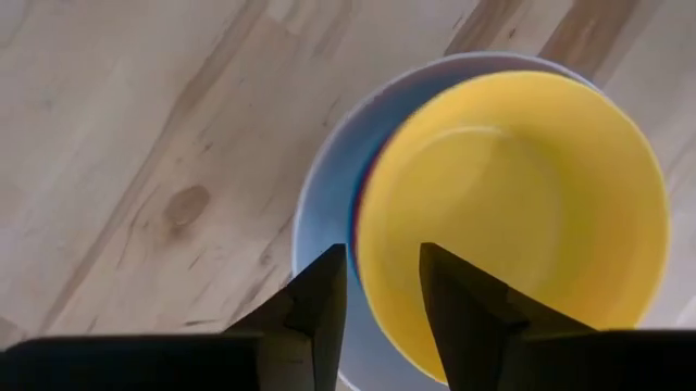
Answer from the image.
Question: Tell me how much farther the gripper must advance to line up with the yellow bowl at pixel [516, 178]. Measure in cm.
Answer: About 5.4 cm.

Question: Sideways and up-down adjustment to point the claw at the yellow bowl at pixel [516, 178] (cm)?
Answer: 6.2 cm right, 0.8 cm up.

